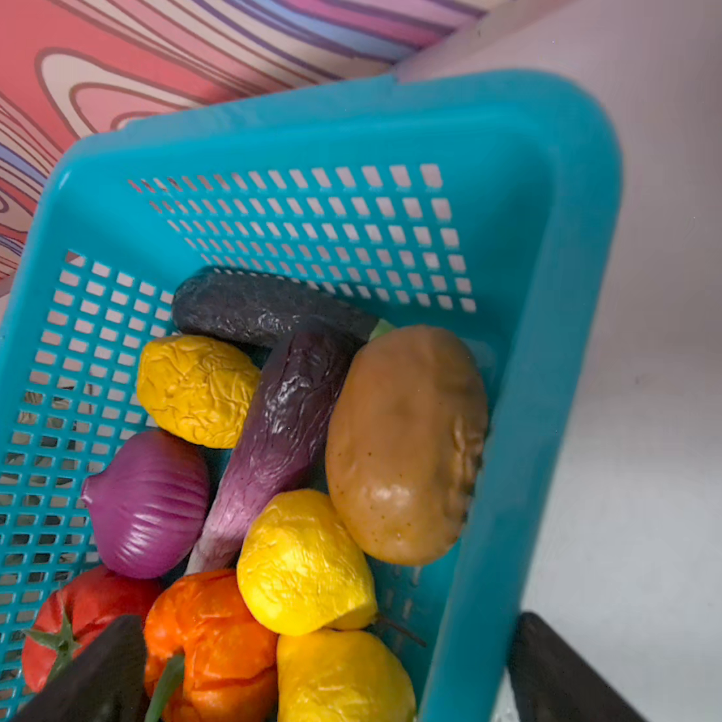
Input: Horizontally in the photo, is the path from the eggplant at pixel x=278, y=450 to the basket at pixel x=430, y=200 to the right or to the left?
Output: right
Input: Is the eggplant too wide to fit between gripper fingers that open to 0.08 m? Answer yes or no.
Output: no
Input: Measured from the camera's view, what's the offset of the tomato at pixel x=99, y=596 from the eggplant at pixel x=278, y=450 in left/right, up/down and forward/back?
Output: left by 0.091 m, then down by 0.071 m, then forward by 0.022 m
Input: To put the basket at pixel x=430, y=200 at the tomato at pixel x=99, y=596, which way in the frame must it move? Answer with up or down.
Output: down
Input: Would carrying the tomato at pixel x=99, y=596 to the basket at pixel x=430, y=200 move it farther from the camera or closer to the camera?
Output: closer
